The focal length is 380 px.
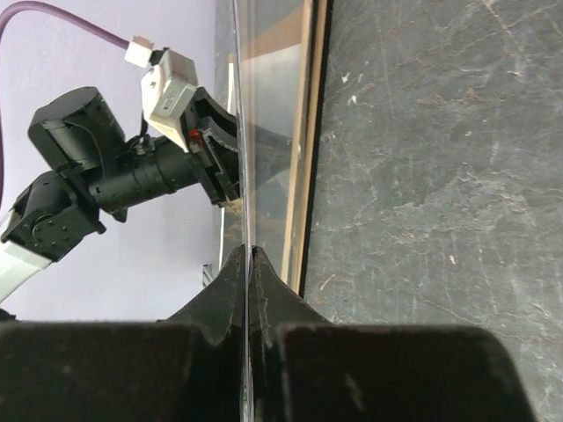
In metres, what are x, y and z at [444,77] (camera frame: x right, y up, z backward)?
(0.099, 0.082, -0.241)

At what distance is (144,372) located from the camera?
1.19 inches

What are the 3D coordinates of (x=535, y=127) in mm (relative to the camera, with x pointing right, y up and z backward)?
(121, 40, -191)

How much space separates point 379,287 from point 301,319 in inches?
9.33

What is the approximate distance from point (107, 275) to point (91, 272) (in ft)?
0.120

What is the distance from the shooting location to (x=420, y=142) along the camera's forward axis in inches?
10.23

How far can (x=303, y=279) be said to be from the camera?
424mm

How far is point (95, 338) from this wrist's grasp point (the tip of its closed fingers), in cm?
11.7

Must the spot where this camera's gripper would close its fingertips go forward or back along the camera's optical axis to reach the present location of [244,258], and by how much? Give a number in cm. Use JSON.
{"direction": "back", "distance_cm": 2.3}

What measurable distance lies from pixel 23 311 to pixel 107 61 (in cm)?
57.1

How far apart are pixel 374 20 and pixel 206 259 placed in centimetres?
73.4

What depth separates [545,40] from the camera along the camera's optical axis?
18.6cm

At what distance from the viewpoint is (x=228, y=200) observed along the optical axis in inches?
15.50

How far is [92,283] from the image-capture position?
2.730 ft

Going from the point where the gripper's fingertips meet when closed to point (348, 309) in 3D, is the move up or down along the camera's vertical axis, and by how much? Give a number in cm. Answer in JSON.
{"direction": "down", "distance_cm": 7.1}

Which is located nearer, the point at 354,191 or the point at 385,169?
the point at 385,169

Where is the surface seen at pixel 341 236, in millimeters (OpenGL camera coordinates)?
(54, -23, -350)

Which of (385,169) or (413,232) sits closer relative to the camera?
(413,232)

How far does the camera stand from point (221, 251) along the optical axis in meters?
0.759

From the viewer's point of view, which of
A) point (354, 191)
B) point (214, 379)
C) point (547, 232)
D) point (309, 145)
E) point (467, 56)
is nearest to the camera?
point (214, 379)

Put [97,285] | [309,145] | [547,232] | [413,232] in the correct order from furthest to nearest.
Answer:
[97,285] → [309,145] → [413,232] → [547,232]

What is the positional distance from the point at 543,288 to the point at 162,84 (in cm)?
27.2

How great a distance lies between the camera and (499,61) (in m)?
0.207

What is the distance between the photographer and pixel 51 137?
31.2 centimetres

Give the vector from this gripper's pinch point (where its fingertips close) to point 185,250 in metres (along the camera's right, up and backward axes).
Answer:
(-0.221, -0.078, -0.757)

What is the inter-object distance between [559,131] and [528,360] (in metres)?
0.112

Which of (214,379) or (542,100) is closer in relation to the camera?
(214,379)
